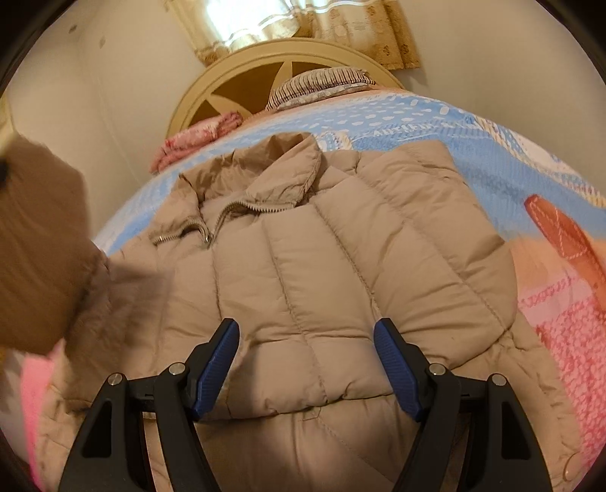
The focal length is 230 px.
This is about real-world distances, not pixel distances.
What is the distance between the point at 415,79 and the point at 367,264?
5.684ft

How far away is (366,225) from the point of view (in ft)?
0.476

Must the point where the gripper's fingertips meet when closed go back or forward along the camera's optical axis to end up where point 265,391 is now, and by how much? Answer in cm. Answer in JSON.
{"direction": "back", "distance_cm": 3.3}

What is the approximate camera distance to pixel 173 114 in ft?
4.383

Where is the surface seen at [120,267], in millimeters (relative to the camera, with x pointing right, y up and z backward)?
(-238, -9, -230)

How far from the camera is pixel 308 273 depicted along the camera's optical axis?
142 millimetres

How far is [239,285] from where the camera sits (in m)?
0.153

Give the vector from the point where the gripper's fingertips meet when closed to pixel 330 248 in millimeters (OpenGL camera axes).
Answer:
(15, 44, -19)

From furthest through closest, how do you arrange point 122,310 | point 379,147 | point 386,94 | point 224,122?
point 224,122 → point 386,94 → point 379,147 → point 122,310

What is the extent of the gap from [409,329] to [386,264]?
0.129 ft

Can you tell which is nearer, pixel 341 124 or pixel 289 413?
pixel 289 413

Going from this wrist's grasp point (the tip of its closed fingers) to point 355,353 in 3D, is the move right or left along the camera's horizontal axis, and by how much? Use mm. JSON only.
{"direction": "right", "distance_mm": 22}

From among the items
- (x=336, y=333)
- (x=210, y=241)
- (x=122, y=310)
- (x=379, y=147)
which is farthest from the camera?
(x=379, y=147)

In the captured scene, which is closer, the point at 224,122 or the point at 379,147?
the point at 379,147

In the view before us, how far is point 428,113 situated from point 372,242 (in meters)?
0.483

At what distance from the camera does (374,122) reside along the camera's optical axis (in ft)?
1.403

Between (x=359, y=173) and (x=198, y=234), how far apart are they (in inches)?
7.40

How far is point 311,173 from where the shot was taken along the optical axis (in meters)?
0.227

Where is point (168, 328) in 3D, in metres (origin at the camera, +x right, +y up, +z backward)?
(-0.098, -0.049, -0.141)

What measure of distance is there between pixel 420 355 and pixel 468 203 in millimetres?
103

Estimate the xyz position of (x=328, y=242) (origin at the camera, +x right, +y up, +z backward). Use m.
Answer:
(0.015, 0.011, -0.152)

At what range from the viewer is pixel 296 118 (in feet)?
2.395

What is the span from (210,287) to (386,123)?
17.90 inches

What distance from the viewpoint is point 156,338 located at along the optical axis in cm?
13.7

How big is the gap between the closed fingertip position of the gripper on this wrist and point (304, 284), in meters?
0.024

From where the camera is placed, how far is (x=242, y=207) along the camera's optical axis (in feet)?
0.798
